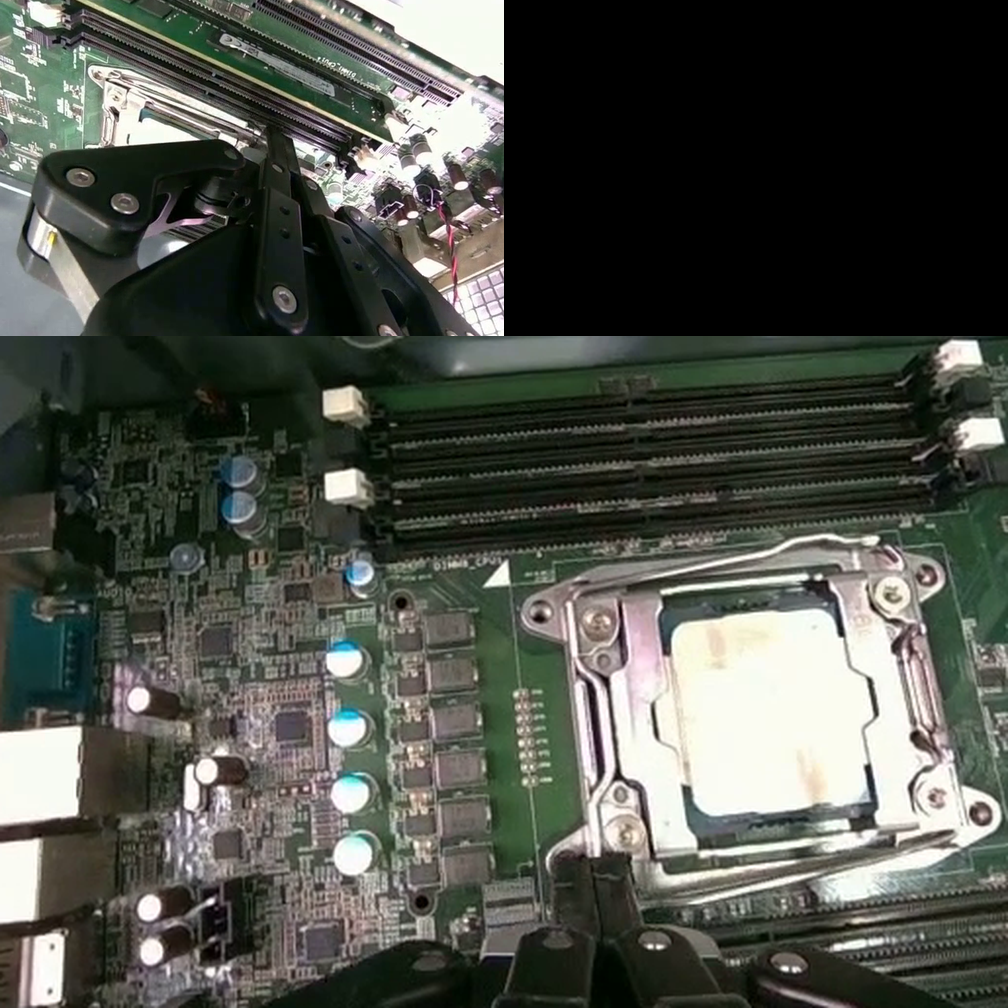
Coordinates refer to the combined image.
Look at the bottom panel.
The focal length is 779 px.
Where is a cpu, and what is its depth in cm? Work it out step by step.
Position in the image: (766, 703)
Opposite edges: (758, 610), (772, 813)
Apparent span = √((772 - 758)² + (813 - 610)²) = 203 px
Physical span ≈ 4.5 cm
Depth = focal length × physical span / apparent span = 779 × 4.5 / 203 = 17.3 cm
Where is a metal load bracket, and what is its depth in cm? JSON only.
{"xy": [596, 695], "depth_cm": 17.6}
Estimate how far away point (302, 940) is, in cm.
16.5
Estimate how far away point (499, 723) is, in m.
0.178
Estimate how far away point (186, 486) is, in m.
0.190
